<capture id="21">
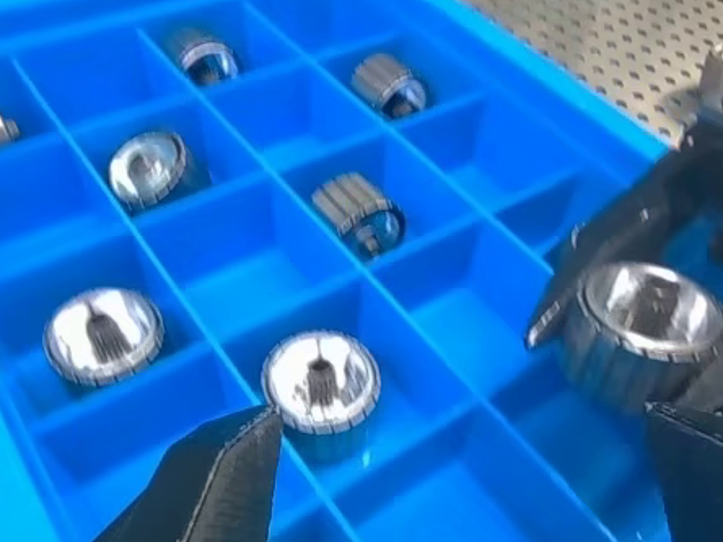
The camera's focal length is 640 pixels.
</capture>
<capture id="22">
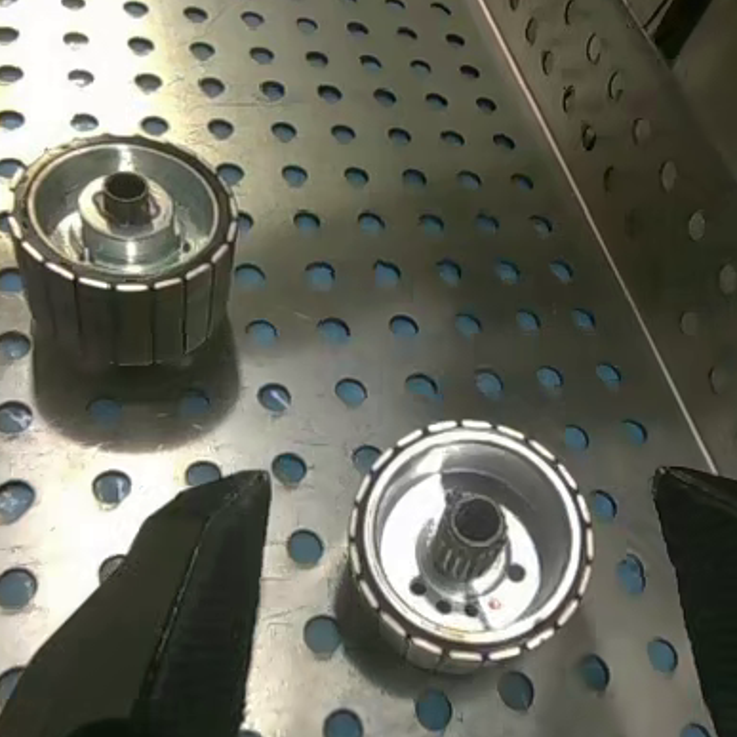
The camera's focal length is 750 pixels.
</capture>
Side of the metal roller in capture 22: left.
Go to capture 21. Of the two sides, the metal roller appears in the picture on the right.
